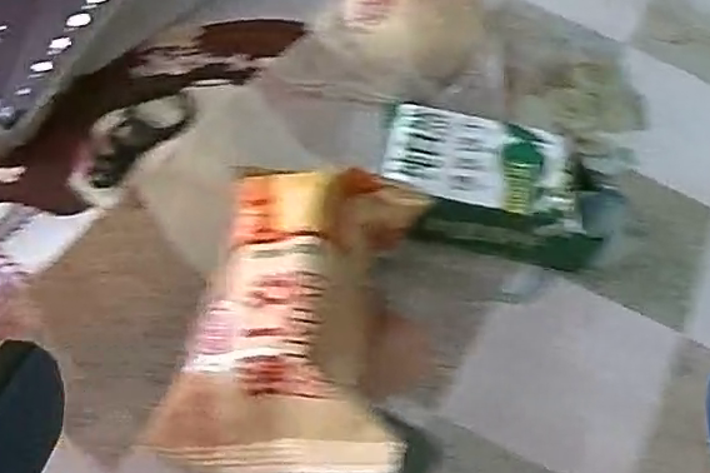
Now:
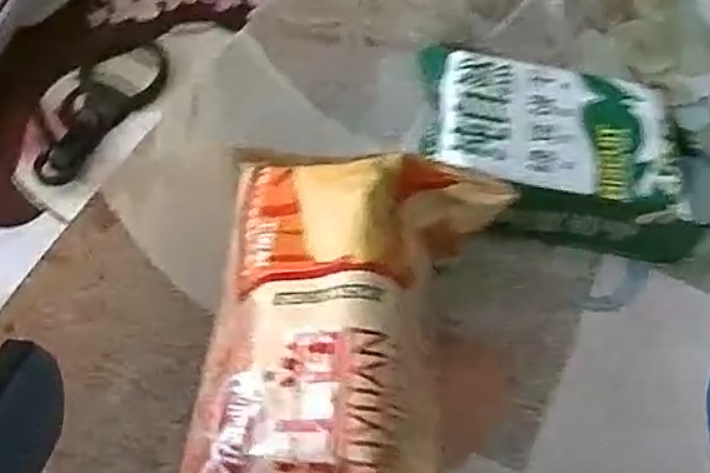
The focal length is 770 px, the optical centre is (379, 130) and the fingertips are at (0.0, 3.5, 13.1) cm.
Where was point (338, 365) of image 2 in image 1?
[289, 295]
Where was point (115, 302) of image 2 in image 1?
[139, 265]
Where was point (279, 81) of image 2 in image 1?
[274, 123]
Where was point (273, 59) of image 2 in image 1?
[271, 107]
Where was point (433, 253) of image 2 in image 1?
[372, 244]
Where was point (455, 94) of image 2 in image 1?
[401, 134]
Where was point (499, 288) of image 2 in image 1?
[428, 280]
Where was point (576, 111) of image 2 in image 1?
[496, 150]
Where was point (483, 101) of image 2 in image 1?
[422, 140]
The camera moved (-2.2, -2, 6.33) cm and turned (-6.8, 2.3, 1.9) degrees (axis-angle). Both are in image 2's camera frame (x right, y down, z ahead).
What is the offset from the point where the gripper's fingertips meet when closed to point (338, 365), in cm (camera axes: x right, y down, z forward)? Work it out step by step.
Match in image 1: (289, 295)
Lens distortion: small
Corrected for the turn = (289, 295) rotated by (6.8, -2.3, -1.9) degrees = (263, 205)
Disparity in y = 205 - 365 = -160 px
Pixels from centre = 205 - 130 = 75 px
Depth = (focal length · move down - pixels from centre · move ahead) / disparity = (770 · (-2) - 75 · 6.33) / (-160) = (-1540 - 474.75) / (-160) = -2014.75 / (-160) = 12.6 cm
Right of the camera ≈ -0.7 cm
Down from the camera ≈ 4.0 cm
From the fingertips = (right, down, depth) - fingertips = (-0.7, 4.0, 12.6) - (0.0, 3.5, 13.1) = (-0.7, 0.5, -0.5) cm
If I closed now, would that point be between the fingertips? yes
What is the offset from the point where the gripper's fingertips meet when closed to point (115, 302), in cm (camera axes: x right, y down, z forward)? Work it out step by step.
Match in image 1: (139, 265)
Lens distortion: large, but it mostly cancels out here
Corrected for the turn = (139, 265) rotated by (6.8, -2.3, -1.9) degrees = (111, 182)
Disparity in y = 182 - 302 = -120 px
Pixels from centre = 182 - 130 = 52 px
Depth = (focal length · move down - pixels from centre · move ahead) / disparity = (770 · (-2) - 52 · 6.33) / (-120) = (-1540 - 329.16) / (-120) = -1869.16 / (-120) = 15.6 cm
Right of the camera ≈ -5.7 cm
Down from the camera ≈ 3.7 cm
From the fingertips = (right, down, depth) - fingertips = (-5.7, 3.7, 15.6) - (0.0, 3.5, 13.1) = (-5.7, 0.2, 2.5) cm
If I closed now, would that point be between the fingertips? no
